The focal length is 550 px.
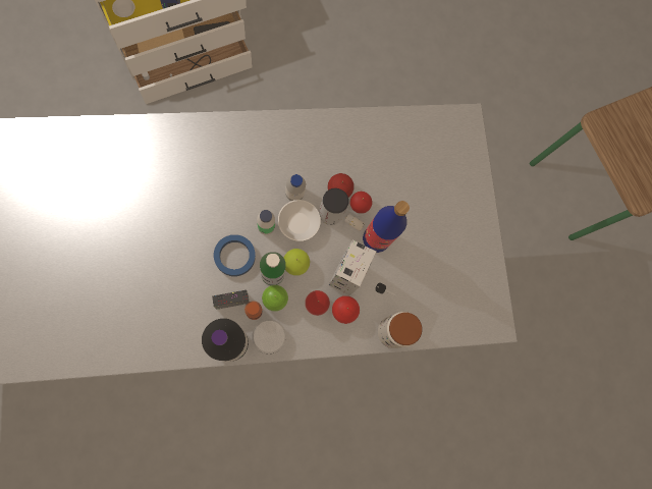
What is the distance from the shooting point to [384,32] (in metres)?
2.595

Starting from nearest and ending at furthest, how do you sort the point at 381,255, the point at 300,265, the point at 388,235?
the point at 388,235 < the point at 300,265 < the point at 381,255

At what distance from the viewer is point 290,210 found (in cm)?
145.2

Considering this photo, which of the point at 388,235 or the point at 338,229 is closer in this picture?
the point at 388,235

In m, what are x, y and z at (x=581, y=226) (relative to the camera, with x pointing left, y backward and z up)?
(-1.159, -2.476, 0.081)

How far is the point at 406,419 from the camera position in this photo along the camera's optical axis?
2.218m

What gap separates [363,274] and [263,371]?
1090 millimetres

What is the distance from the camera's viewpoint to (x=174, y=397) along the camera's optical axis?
7.055ft

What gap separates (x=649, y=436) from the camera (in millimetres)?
2299

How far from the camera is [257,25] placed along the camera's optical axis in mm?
2537

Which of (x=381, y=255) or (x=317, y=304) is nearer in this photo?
(x=317, y=304)

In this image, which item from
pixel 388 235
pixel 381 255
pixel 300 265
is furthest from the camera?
pixel 381 255

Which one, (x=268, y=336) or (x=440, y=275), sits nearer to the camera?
(x=268, y=336)

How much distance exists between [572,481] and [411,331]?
4.792 feet

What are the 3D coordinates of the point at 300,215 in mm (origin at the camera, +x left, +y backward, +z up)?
(70, -1459, 78)

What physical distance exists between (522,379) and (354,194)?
4.373ft

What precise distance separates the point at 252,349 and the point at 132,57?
1399 millimetres

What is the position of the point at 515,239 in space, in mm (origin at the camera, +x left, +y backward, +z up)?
(-847, -2431, 20)

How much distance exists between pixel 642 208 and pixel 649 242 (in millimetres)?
581

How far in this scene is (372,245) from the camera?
1405mm

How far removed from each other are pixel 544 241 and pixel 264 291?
5.146ft

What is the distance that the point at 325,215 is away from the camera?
139.8cm

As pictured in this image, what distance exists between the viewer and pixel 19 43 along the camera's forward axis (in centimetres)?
240.6
